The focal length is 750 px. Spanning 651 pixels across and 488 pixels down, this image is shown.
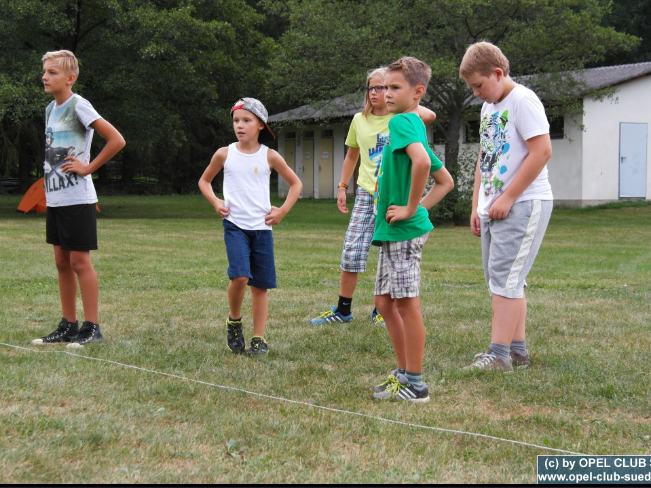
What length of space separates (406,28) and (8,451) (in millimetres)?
15413

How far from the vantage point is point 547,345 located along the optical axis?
492 centimetres

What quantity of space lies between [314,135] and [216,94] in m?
10.5

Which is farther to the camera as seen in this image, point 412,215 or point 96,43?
point 96,43

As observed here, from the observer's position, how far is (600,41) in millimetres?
16828

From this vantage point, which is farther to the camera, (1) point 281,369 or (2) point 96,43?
(2) point 96,43

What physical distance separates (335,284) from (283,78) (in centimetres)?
1077

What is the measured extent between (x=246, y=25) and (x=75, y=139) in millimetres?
19046

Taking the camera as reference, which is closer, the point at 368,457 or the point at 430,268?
the point at 368,457

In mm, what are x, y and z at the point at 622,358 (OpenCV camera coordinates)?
(1778, 686, 4483)

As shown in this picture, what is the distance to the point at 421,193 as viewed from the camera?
3575 mm

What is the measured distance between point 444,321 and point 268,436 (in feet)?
9.54

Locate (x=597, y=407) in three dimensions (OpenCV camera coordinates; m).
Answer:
(1.29, 0.77, 3.55)

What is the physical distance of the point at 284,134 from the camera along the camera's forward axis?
1347 inches

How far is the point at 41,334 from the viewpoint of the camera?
503cm

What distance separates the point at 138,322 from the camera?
557cm

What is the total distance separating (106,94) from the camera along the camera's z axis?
2055cm

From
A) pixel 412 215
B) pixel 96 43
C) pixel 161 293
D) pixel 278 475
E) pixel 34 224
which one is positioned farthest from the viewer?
pixel 96 43

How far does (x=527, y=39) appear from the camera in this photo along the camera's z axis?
53.5 feet

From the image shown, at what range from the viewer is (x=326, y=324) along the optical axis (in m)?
5.61

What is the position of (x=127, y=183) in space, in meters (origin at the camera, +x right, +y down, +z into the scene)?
(-10.08, -3.07, 37.77)

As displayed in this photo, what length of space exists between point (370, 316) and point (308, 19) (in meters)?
12.7

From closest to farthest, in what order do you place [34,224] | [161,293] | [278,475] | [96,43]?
[278,475]
[161,293]
[34,224]
[96,43]
